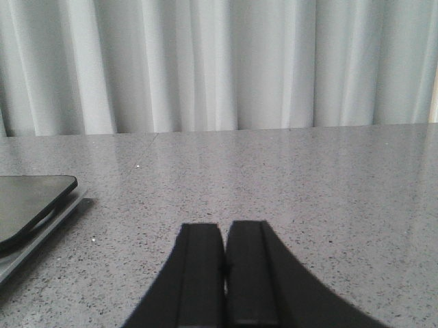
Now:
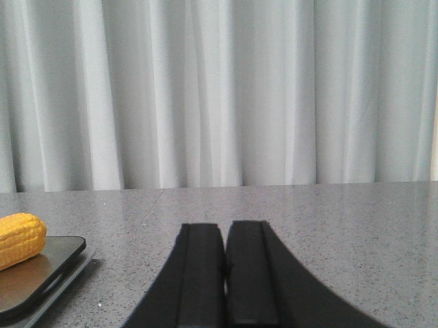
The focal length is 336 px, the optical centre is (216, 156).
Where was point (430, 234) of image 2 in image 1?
[426, 172]
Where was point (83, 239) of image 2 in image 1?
[74, 178]
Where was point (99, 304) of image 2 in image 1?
[93, 239]
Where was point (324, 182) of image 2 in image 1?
[320, 124]
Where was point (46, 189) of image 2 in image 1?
[36, 134]
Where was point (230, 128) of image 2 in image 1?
[226, 69]
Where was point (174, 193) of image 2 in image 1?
[168, 136]
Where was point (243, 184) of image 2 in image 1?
[238, 128]
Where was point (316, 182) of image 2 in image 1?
[313, 125]
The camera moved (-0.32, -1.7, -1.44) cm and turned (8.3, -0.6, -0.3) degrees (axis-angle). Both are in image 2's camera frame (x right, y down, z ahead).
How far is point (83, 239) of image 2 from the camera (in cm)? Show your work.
Match in image 1: (74, 178)
Lens distortion: small
With the camera's turn undone = (74, 178) rotated by (-8.3, 0.6, 0.3) degrees = (75, 227)
Disparity in y = 227 - 239 = -12 px
Pixels from centre = 227 - 156 = 71 px
Depth = (focal length × move down - pixels from centre × move ahead) / disparity = (336 × (-1.7) - 71 × (-1.44)) / (-12) = (-571.2 - (-102.24)) / (-12) = -468.96 / (-12) = 39.1 cm
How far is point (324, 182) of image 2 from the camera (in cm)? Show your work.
Match in image 1: (320, 124)
Lens distortion: small
With the camera's turn undone = (320, 124) rotated by (-8.3, 0.6, 0.3) degrees = (324, 173)
Disparity in y = 173 - 182 = -9 px, too small to triangulate
Depth ≈ 75.5 cm
